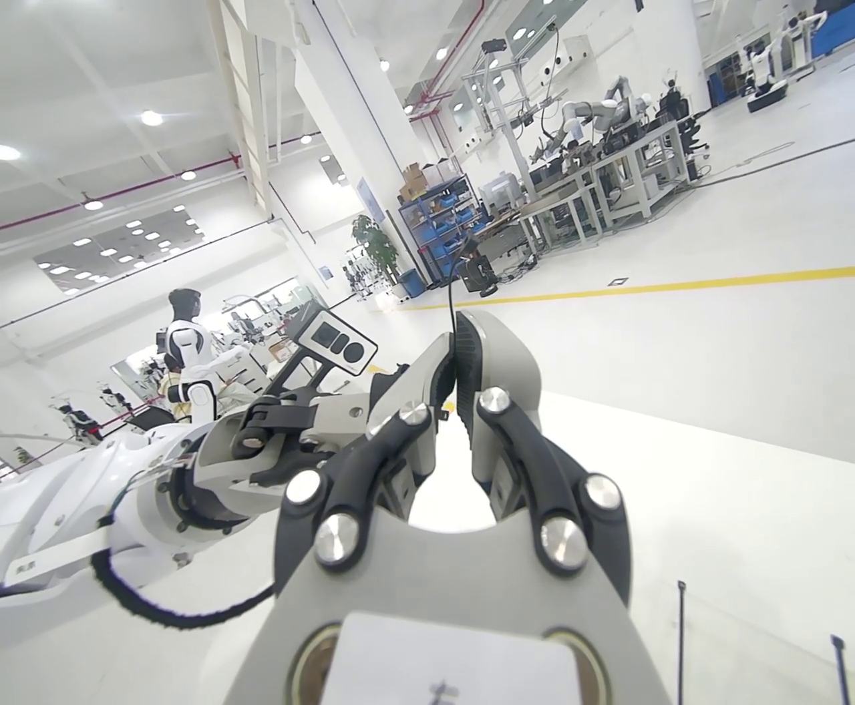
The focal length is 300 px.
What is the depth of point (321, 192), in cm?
638.9
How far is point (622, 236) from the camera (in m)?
3.197
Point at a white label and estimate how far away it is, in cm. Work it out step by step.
Position in the image: (387, 659)
Endpoints: (334, 658), (574, 658)
Size in the image = 574 - 334 = 240 px
Physical size ≈ 3.5 cm
Distance = focal length * physical size / size in the image = 300 * 3.5 / 240 = 4.4 cm
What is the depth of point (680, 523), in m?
0.282
